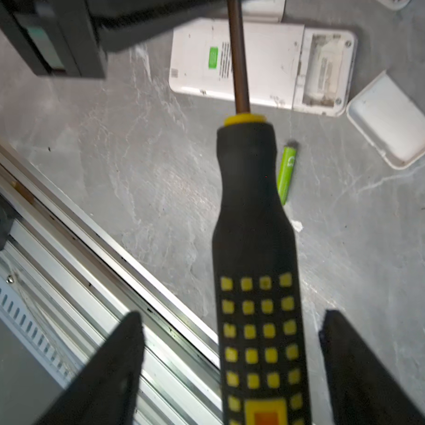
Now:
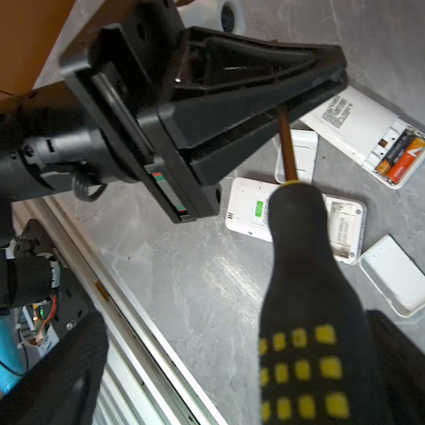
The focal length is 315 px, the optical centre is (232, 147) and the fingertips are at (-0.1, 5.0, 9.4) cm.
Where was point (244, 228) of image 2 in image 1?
[195, 86]
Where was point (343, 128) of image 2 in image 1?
out of view
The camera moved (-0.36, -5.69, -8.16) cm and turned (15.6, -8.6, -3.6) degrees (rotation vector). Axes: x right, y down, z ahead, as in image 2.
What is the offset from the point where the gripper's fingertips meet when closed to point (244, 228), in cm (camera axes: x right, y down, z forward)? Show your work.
Match in image 1: (195, 86)
Lens distortion: small, but non-square pixels can throw off triangulation
Depth by eye ≈ 33.4 cm
Right of the camera ≈ 1.3 cm
Down from the camera ≈ 8.0 cm
Offset = (right, down, depth) - fingertips = (1.3, 8.0, 33.4) - (-0.1, 5.0, 9.4) = (1.4, 3.0, 24.0) cm
Would closing now pinch that exact spot? no
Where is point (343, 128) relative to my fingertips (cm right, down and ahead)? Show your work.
Match in image 1: out of view, so can't triangulate
Depth by eye ≈ 30.6 cm
Right of the camera ≈ 10.9 cm
Down from the camera ≈ -1.7 cm
Offset = (right, down, depth) - fingertips = (10.9, -1.7, 30.6) - (-0.1, 5.0, 9.4) = (11.0, -6.7, 21.2) cm
Would closing now pinch that exact spot? no
